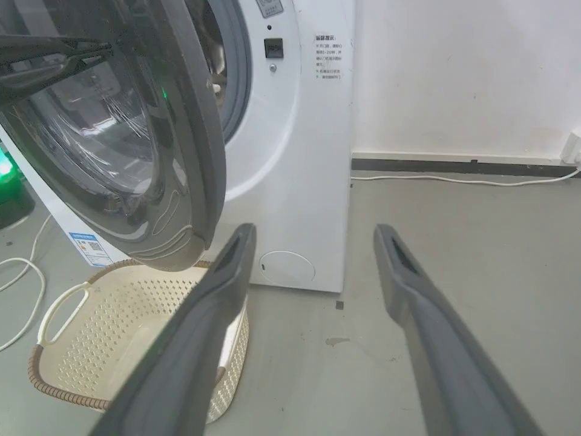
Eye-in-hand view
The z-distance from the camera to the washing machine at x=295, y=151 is 421 mm.
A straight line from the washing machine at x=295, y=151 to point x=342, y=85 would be 111 mm long.
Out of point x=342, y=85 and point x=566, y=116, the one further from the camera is point x=566, y=116.
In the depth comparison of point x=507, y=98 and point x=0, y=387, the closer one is point x=0, y=387.
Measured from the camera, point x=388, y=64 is 802 mm away.
